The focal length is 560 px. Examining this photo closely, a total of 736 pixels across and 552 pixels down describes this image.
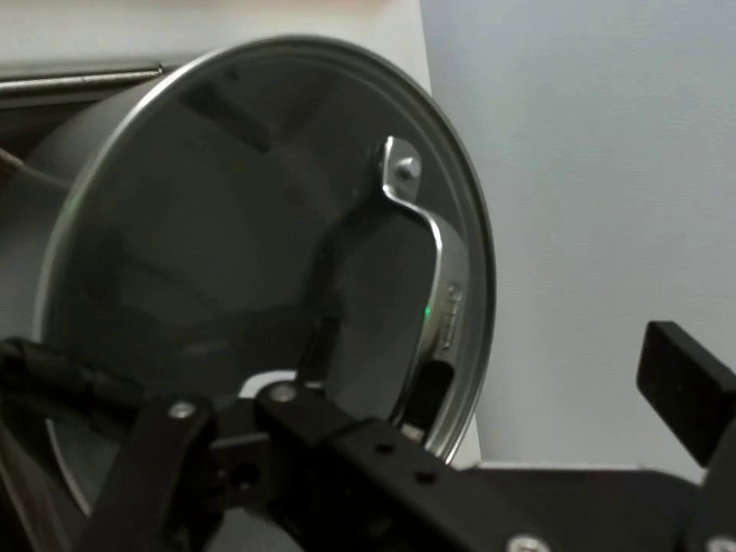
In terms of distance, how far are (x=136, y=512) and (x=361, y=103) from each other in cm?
13.7

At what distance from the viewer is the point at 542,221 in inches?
15.00

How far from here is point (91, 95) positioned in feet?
0.762

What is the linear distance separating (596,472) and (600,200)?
0.952 feet

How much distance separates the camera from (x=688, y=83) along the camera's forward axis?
0.302m

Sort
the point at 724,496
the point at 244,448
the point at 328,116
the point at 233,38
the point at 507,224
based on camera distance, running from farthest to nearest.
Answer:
the point at 507,224
the point at 233,38
the point at 328,116
the point at 244,448
the point at 724,496

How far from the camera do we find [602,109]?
33.4 cm

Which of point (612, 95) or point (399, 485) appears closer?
point (399, 485)

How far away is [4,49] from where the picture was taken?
213 millimetres

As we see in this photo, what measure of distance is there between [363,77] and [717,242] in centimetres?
24.9

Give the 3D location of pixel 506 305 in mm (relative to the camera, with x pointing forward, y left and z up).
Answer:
(421, -104, -22)

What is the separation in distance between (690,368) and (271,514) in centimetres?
10.1

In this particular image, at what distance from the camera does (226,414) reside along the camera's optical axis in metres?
0.116

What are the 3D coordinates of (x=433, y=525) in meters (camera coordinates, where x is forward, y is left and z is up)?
(0.072, -0.008, -0.032)

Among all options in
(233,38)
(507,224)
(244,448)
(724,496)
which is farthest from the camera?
(507,224)

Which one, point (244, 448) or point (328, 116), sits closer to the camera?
point (244, 448)

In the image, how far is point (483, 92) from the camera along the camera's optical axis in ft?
1.249

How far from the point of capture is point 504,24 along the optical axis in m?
0.357

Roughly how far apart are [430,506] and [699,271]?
314 millimetres

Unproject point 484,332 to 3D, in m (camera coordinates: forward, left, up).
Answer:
(0.223, -0.047, -0.023)

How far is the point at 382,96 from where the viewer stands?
18.2 centimetres

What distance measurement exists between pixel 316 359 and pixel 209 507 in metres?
0.038

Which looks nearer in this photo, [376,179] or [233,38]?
[376,179]
